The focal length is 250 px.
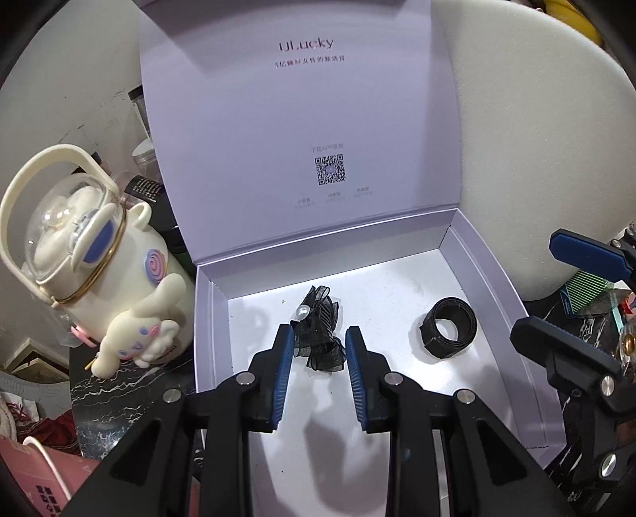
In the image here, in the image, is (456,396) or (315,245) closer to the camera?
(456,396)

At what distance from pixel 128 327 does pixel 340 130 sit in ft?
0.58

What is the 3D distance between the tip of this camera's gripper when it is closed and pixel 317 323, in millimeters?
33

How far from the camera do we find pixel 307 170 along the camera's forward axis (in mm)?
149

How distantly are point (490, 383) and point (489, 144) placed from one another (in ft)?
0.62

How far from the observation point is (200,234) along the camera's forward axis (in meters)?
0.16

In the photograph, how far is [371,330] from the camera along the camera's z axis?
18.7cm

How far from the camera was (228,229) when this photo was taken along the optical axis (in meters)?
0.16

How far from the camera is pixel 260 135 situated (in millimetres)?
132

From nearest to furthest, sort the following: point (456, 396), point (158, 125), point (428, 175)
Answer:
point (456, 396), point (158, 125), point (428, 175)

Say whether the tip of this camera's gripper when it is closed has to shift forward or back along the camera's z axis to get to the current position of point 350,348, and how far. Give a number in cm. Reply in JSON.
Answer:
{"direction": "back", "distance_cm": 2.6}

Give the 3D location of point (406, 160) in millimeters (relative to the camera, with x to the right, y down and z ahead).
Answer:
(65, -79, 155)

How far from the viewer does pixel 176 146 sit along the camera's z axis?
12.4 cm

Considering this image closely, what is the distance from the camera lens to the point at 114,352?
0.344 feet

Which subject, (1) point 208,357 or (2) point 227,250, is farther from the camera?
(2) point 227,250

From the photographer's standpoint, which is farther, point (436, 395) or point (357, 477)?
point (357, 477)

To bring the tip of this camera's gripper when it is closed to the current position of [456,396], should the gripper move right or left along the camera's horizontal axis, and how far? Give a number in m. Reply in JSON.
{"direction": "right", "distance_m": 0.047}

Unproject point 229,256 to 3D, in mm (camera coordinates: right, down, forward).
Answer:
(-64, -10, 170)

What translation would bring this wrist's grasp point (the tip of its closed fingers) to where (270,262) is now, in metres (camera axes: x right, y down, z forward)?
(-0.036, -0.040, 0.054)

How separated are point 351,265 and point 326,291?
0.138ft

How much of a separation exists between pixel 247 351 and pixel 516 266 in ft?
0.81

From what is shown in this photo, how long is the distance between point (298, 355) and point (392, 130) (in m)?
0.17

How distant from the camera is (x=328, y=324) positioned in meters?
0.17

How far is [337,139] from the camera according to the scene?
0.14 m

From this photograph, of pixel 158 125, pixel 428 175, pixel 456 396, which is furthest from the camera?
pixel 428 175

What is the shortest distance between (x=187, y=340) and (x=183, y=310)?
0.113 feet

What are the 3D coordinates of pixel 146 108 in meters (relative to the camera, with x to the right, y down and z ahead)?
(-0.112, -0.106, 0.104)
